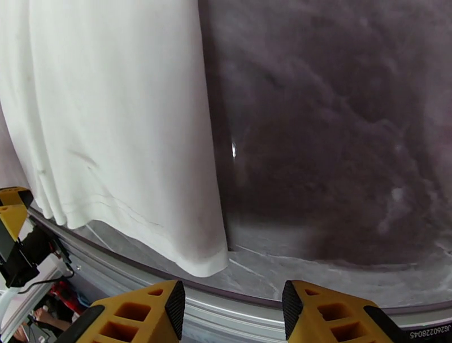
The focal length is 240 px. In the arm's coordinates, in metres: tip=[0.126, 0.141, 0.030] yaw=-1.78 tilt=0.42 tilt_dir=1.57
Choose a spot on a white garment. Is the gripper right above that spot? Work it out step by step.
White garment: pixel (104, 91)
Spot straight below the gripper: (258, 250)
Gap right in the picture ≈ -0.074 m
Gap up in the picture ≈ 0.072 m
Picture right, in the arm's axes = (cos(yaw), sin(yaw)) = (cos(-1.78), sin(-1.78)) = (-0.208, -0.978)
Picture up, in the arm's axes = (-sin(yaw), cos(yaw)) = (0.978, -0.208)
Move = gap right × picture right + gap up × picture up = -0.074 × (-0.208, -0.978) + 0.072 × (0.978, -0.208) = (0.086, 0.057) m
Target = tip + move = (0.126, 0.141) + (0.086, 0.057) = (0.212, 0.198) m
Distance to move = √(0.086² + 0.057²) = 0.103 m
Lined up (within 0.02 m)? 0.103 ≥ 0.02, so no
